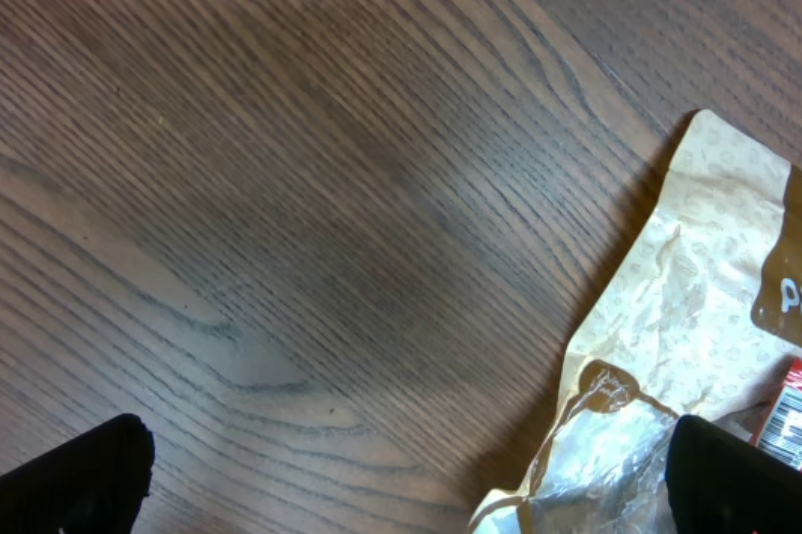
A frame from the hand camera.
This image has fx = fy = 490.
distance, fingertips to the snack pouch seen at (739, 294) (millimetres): 141
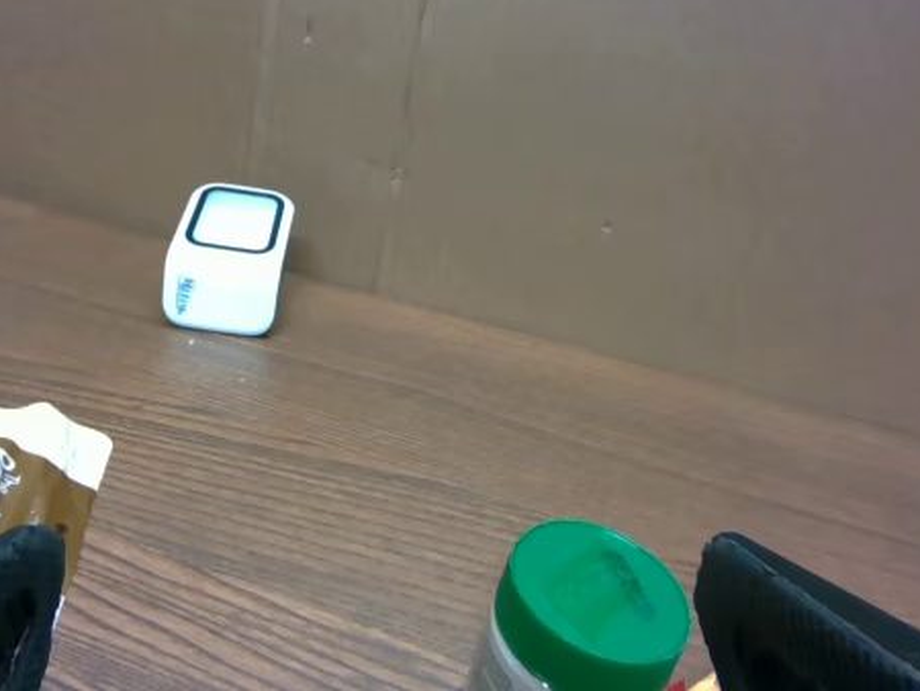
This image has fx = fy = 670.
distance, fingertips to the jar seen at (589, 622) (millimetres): 153
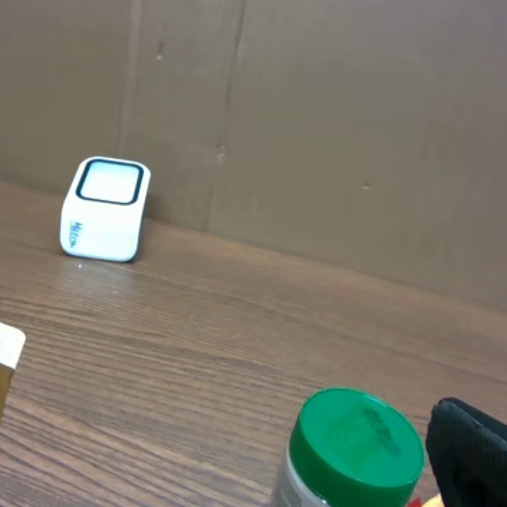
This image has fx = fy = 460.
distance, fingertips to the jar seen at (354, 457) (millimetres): 153
